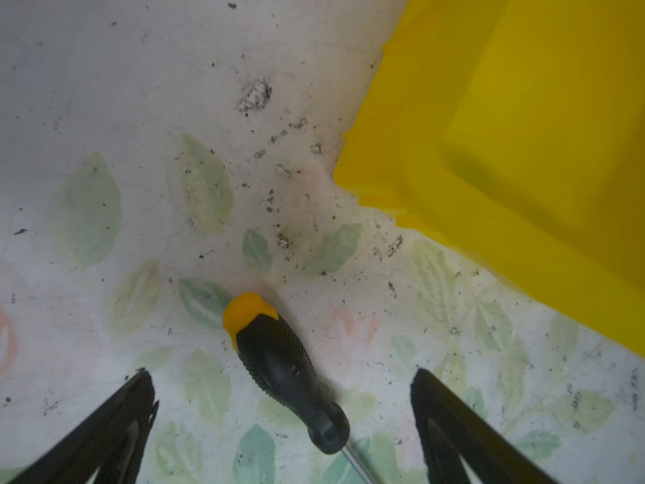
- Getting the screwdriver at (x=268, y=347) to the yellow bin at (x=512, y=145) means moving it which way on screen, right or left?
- Right
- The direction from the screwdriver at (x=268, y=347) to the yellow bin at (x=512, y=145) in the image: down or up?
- Up
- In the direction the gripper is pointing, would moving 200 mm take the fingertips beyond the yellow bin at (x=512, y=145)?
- Yes
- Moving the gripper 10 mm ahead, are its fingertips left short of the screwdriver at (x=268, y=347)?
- Yes
